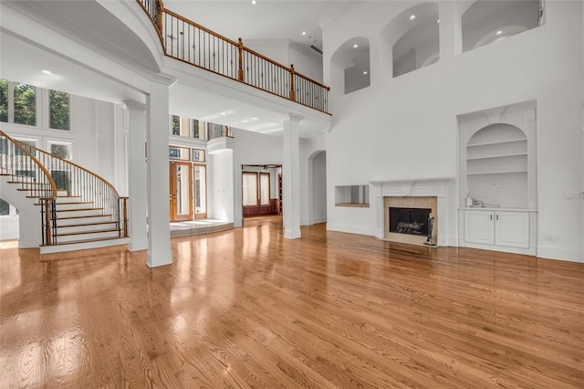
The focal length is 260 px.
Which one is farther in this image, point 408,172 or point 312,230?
point 312,230

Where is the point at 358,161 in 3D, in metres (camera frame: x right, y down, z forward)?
(1.96, -0.99, 7.79)

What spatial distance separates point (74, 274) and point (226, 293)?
2.84 meters

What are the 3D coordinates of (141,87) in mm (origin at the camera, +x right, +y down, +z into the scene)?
(-2495, -1782, 4371)

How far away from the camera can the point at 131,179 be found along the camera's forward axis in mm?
5699

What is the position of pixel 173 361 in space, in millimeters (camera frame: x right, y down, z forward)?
(-860, 1212, 1914)

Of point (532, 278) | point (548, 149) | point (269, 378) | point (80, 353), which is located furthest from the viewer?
point (548, 149)

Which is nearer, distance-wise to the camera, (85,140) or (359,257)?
(359,257)

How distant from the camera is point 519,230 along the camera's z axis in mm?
5082

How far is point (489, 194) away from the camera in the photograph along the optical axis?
5.97 m

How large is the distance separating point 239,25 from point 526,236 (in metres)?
9.44

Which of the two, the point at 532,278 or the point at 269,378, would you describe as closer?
the point at 269,378

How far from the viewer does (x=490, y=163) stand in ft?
19.5

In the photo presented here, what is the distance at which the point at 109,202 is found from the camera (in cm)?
770

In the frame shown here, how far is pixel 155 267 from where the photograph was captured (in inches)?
176

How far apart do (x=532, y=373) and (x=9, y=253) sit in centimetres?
890

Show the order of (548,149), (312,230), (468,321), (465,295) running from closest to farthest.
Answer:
1. (468,321)
2. (465,295)
3. (548,149)
4. (312,230)

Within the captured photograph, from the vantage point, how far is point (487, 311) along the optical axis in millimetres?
2639

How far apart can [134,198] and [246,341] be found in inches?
193

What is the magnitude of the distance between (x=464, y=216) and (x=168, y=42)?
9.54 meters

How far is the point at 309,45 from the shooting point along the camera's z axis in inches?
389

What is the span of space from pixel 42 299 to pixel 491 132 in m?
8.36

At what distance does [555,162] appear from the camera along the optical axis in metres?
4.70
